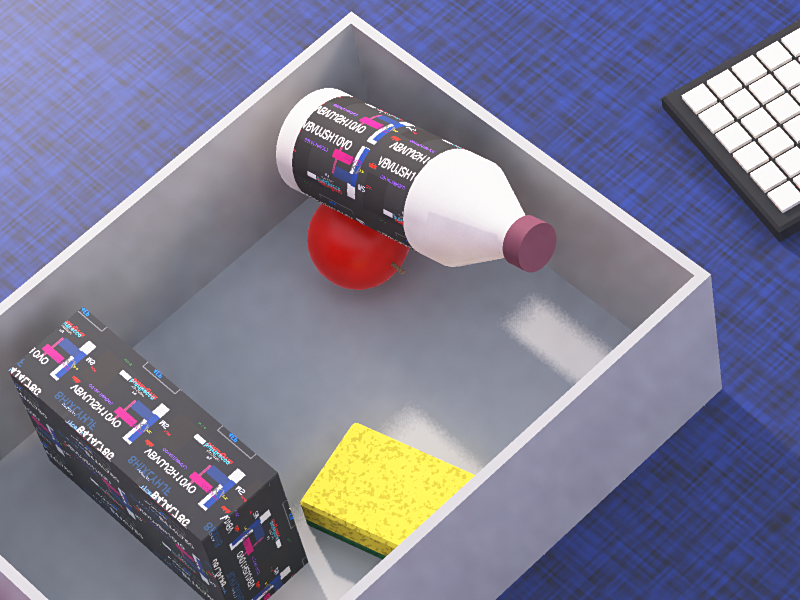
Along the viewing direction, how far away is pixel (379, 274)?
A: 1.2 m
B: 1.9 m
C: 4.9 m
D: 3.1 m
B
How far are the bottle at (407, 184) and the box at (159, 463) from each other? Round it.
0.2 m
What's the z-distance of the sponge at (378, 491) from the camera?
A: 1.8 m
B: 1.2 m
A
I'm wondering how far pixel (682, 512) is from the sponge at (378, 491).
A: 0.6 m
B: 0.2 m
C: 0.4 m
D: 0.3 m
B
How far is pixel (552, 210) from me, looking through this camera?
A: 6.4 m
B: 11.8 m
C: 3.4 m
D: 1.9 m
D
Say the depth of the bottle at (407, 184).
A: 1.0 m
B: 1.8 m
B
